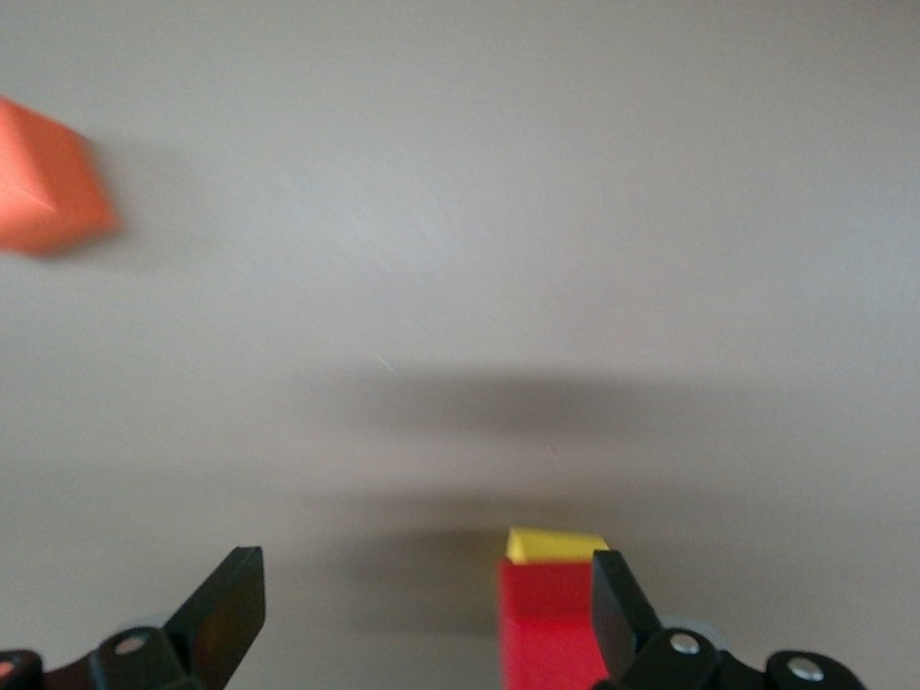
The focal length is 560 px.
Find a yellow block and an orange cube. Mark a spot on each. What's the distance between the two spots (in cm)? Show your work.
Yellow block: at (532, 545), depth ≈ 28.3 cm
Orange cube: at (55, 207), depth ≈ 23.6 cm
Difference in the image plane ≈ 26.4 cm
Depth difference = 28.3 - 23.6 = 4.7 cm
Distance = sqrt(difference in the image plane^2 + depth difference^2) = sqrt(26.4^2 + 4.7^2) = 26.8 cm
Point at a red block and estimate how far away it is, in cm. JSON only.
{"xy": [551, 653], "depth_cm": 20.9}
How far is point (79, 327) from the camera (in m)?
0.28
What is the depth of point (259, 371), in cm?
28.7
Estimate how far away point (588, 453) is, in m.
0.29
